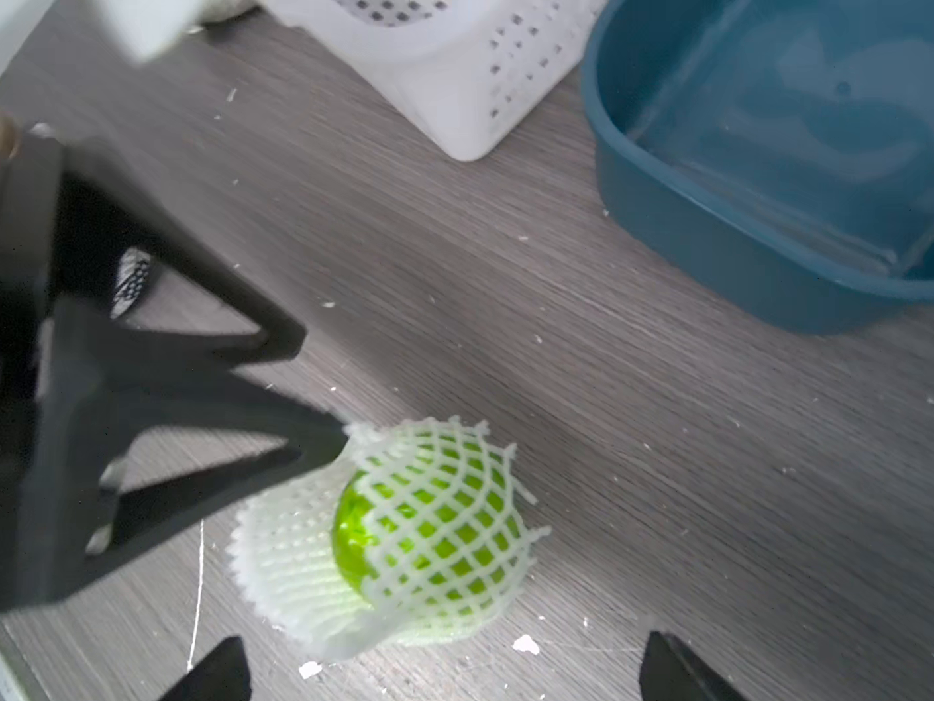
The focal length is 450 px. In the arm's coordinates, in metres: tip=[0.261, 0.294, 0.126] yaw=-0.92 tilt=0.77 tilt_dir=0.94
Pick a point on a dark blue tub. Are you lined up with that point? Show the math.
Dark blue tub: pixel (860, 158)
Going straight down, the gripper lands at: (505, 610)
Offset right in the image ≈ 0.155 m
Offset up in the image ≈ 0.174 m
Image right, in the arm's axes = (cos(yaw), sin(yaw)) = (cos(-0.92), sin(-0.92)) = (0.606, -0.796)
Image up, in the arm's axes = (-sin(yaw), cos(yaw)) = (0.796, 0.606)
Move = offset right × image right + offset up × image up = 0.155 × (0.606, -0.796) + 0.174 × (0.796, 0.606) = (0.232, -0.018) m
Target = tip + move = (0.261, 0.294) + (0.232, -0.018) = (0.493, 0.276) m
Distance to move = √(0.232² + (-0.018)²) = 0.233 m
Lined up (within 0.02 m)? 0.233 ≥ 0.02, so no
